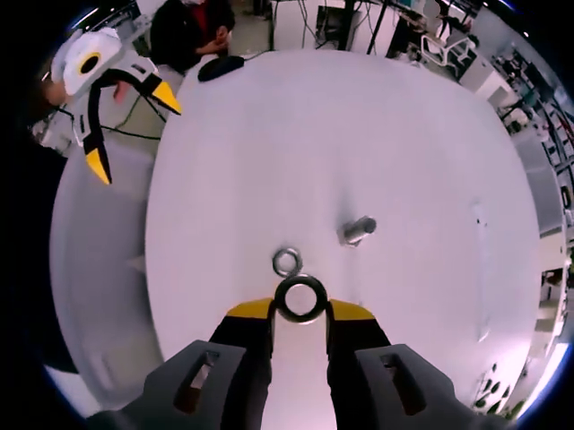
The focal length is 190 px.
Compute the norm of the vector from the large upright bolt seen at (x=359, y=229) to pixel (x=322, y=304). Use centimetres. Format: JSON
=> {"result_cm": 8.5}
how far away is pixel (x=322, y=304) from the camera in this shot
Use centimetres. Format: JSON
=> {"result_cm": 11.4}
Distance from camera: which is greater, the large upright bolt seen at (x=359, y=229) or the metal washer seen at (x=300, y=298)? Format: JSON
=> {"result": "metal washer"}
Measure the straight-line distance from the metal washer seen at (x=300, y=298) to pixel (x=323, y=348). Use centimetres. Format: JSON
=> {"result_cm": 7.3}
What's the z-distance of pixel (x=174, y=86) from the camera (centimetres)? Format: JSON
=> {"result_cm": 31.4}
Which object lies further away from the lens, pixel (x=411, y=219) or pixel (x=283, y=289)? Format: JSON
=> {"result": "pixel (x=411, y=219)"}
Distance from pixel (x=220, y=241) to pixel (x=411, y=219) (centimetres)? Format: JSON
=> {"result_cm": 26.1}
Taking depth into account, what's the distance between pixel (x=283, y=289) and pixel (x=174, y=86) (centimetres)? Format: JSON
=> {"result_cm": 51.0}
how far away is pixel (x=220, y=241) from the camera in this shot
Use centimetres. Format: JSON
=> {"result_cm": 22.7}
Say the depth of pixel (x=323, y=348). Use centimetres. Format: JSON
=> {"result_cm": 19.4}
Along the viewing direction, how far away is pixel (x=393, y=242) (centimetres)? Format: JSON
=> {"result_cm": 22.6}
